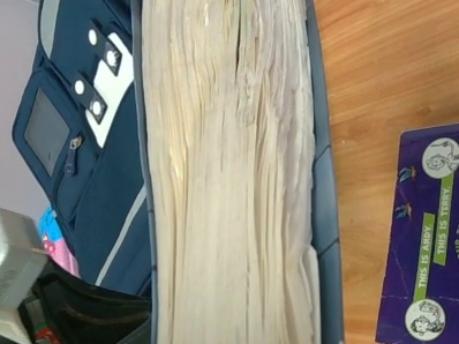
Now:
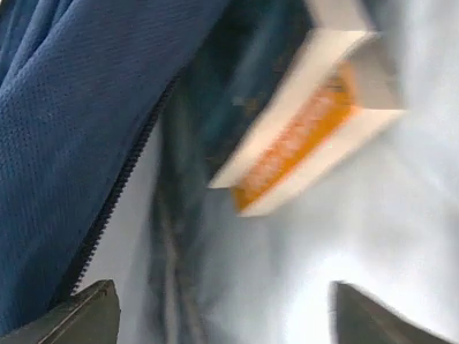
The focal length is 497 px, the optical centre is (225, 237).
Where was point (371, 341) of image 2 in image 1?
on the gripper
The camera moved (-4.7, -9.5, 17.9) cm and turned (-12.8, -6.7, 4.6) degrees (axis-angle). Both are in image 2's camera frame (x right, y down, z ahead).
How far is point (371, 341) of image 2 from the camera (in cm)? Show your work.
Match in image 1: it moves with the camera, so can't triangulate
Depth by eye: about 10.7 cm
